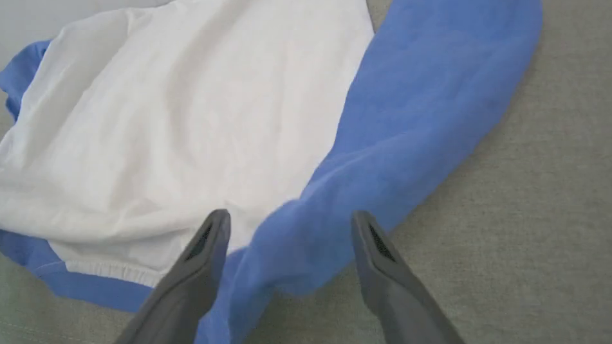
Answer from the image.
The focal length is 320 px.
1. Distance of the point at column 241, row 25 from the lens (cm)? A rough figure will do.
roughly 28 cm
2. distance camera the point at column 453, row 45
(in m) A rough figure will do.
roughly 0.20 m
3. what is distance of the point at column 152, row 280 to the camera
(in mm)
roughly 173 mm
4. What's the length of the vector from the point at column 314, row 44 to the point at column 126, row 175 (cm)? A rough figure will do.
roughly 16 cm
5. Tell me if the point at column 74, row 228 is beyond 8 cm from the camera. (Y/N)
Y
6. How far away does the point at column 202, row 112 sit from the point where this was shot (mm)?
roughly 225 mm
